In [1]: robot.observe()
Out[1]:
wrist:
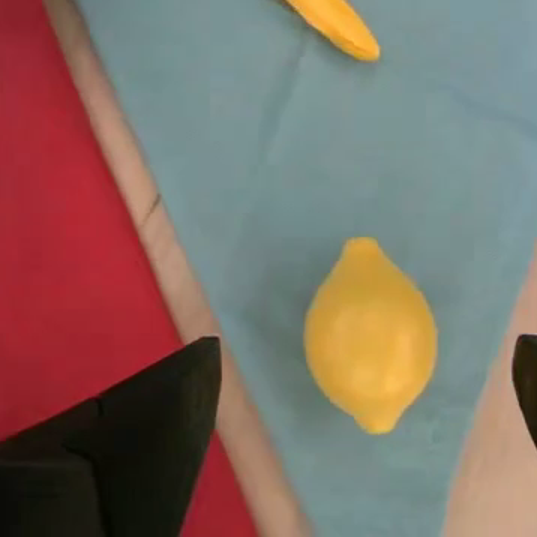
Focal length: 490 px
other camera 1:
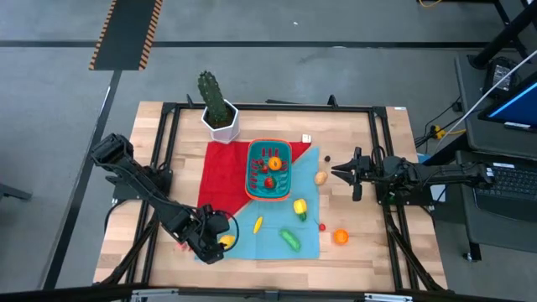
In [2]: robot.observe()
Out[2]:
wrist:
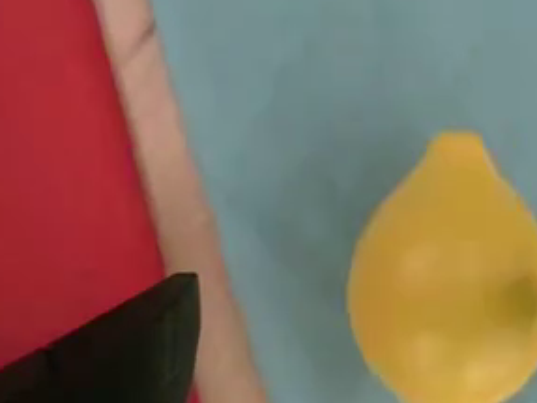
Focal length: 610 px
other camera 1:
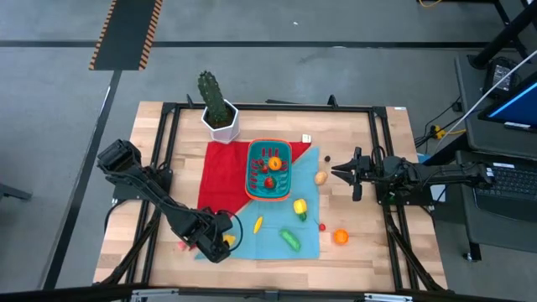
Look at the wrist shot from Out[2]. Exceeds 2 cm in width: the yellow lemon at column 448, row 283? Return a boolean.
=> True
